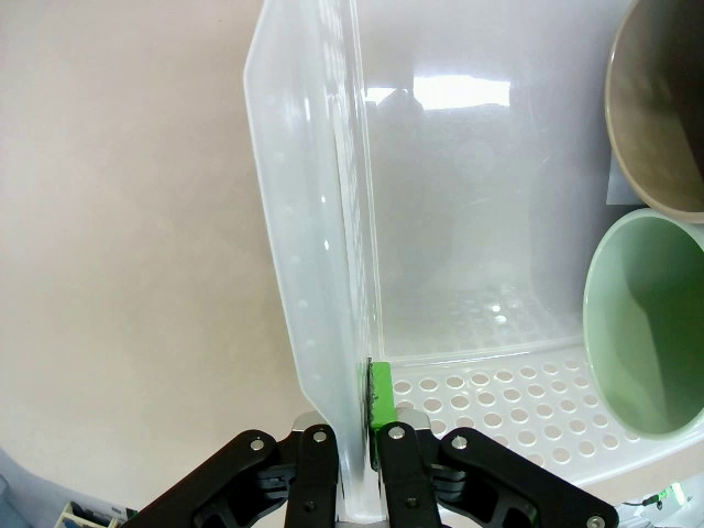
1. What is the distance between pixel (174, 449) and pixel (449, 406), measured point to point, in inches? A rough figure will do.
around 8 in
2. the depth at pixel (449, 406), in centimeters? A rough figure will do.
around 18 cm
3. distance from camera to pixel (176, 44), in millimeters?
around 132 mm
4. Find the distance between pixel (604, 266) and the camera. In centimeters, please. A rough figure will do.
around 16 cm
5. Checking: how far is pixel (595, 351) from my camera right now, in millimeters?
around 168 mm
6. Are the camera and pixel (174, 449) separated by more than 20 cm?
yes
